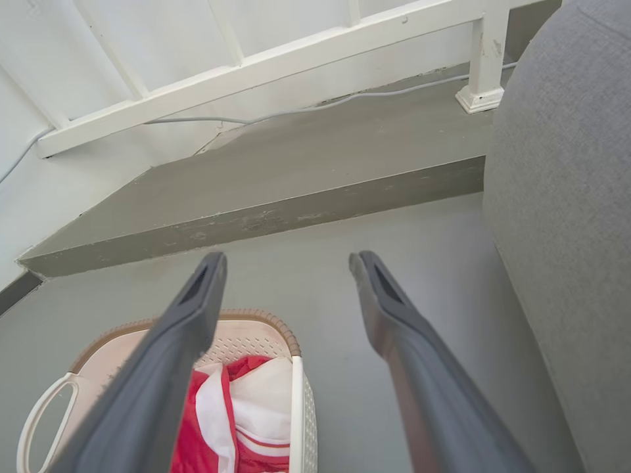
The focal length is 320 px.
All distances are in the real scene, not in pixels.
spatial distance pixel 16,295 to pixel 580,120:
98 centimetres.
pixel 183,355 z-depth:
7 centimetres.
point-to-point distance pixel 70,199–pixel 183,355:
80 centimetres.
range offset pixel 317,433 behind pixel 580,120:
15 centimetres.
